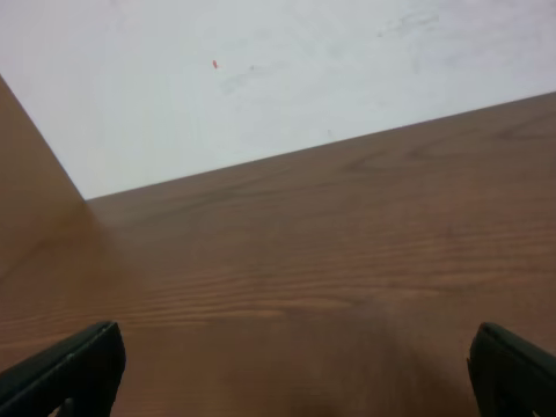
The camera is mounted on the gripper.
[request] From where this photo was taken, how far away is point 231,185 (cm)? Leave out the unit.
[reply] 60.0
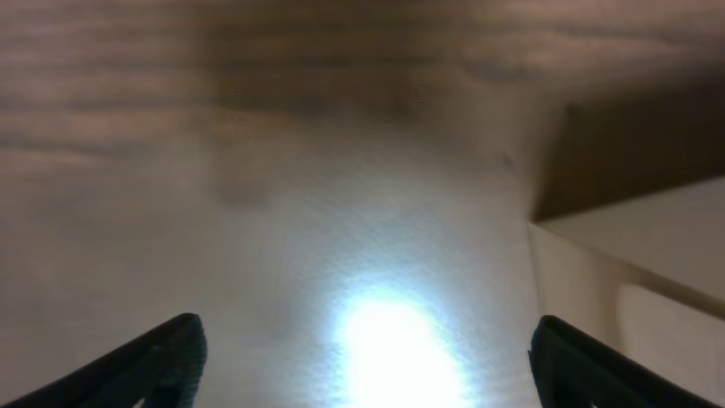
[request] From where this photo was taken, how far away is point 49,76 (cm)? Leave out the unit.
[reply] 15.4
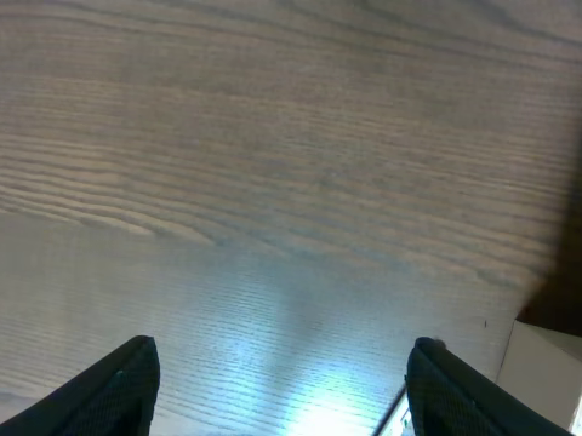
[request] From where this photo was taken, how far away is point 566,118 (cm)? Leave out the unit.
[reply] 34.2
